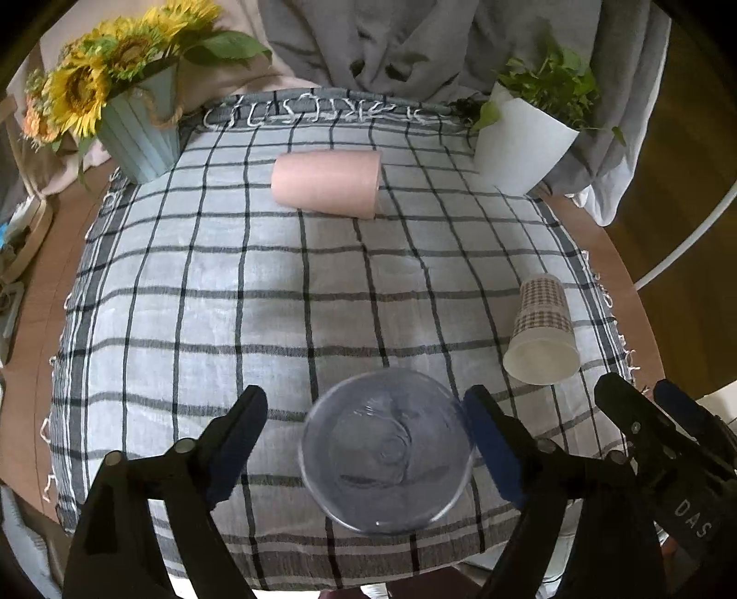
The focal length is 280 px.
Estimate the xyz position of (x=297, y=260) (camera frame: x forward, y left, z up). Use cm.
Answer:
(26.0, 6.4, 5.0)

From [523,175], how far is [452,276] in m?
0.227

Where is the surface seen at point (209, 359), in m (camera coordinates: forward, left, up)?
(0.207, 0.129, -0.038)

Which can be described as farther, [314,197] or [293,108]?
[293,108]

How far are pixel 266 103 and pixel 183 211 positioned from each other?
24.1 cm

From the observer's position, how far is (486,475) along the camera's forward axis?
0.194 metres

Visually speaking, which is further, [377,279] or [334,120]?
[334,120]

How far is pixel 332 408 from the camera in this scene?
0.314 feet

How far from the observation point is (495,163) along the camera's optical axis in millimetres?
345

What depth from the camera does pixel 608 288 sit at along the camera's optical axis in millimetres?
333

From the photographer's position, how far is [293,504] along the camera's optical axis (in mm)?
169

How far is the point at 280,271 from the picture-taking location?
0.252 meters

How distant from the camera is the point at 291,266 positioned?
0.256 metres

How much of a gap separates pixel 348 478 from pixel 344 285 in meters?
0.189

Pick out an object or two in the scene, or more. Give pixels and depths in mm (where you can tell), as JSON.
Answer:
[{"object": "clear plastic cup", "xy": [387, 452]}, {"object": "sunflower pot", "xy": [138, 134]}, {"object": "pink cup", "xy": [327, 184], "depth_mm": 246}, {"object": "checked cloth", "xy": [231, 300], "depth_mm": 232}]

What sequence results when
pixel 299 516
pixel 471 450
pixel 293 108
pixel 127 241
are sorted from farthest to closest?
pixel 293 108 → pixel 127 241 → pixel 299 516 → pixel 471 450

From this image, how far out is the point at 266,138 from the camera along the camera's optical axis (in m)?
0.353

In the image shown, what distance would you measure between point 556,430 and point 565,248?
0.267 metres
